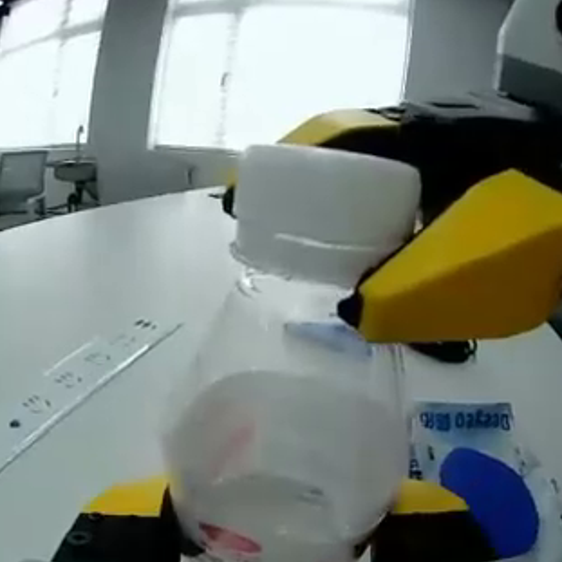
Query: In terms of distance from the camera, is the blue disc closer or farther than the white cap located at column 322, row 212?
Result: farther
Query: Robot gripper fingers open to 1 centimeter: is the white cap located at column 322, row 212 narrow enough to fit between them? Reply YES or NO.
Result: NO
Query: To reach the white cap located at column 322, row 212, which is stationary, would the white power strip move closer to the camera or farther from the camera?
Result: closer
